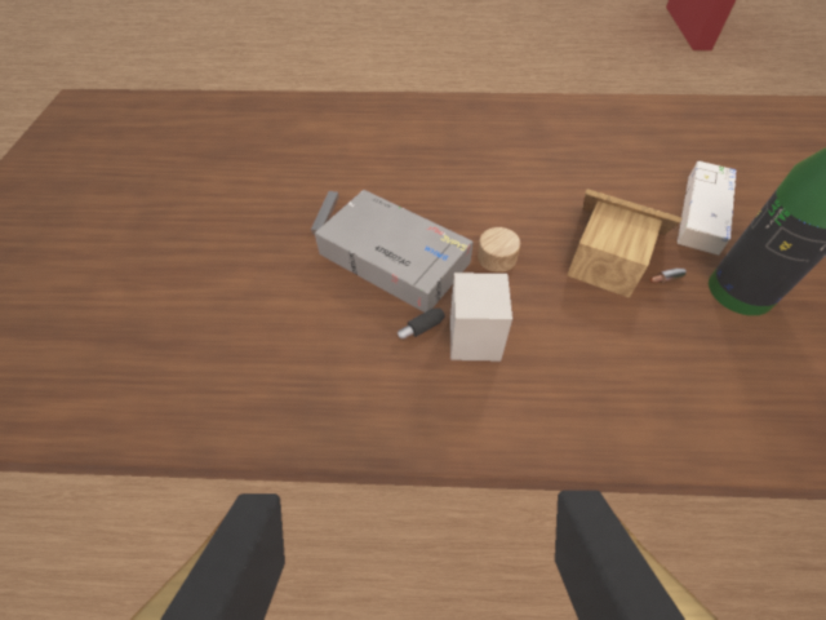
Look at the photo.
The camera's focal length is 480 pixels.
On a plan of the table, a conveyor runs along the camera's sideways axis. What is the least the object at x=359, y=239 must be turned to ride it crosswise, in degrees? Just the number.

54

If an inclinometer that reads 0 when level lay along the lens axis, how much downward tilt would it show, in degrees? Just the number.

54

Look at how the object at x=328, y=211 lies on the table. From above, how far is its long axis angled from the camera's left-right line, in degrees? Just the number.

78

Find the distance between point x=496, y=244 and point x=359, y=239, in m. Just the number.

0.131

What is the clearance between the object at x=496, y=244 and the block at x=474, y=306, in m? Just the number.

0.055

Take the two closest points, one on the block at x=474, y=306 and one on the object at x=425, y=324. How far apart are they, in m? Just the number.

0.005

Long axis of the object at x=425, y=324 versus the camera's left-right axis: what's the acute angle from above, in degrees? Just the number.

34

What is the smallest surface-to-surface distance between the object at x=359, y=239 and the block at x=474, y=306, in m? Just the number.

0.019

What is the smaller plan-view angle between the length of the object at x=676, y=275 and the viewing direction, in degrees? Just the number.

75

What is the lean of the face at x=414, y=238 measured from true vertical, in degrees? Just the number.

90

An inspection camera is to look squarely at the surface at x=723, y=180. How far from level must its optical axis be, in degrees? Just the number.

90

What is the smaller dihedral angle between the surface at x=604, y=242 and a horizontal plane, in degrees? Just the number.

0

